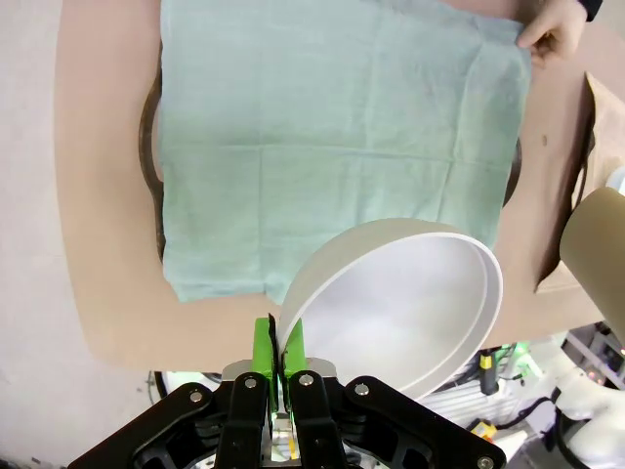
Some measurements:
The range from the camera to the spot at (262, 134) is 33.8 centimetres.
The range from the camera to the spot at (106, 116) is 30.1 centimetres.
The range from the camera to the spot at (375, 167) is 37.4 centimetres.
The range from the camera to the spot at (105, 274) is 36.5 centimetres.
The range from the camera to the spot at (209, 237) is 36.5 centimetres.
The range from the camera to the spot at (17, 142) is 97.0 centimetres.
